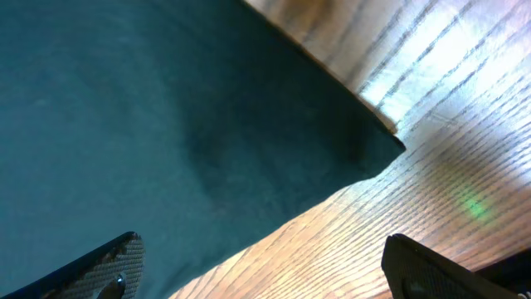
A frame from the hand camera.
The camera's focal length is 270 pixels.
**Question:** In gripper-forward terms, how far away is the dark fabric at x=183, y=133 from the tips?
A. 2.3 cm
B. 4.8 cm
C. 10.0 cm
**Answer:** B. 4.8 cm

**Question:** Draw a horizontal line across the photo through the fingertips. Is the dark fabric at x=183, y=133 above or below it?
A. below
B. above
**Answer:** B. above

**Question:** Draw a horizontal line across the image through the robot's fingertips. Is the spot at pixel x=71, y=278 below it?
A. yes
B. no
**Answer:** A. yes

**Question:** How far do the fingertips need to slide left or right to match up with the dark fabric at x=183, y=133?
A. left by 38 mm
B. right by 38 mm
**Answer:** A. left by 38 mm

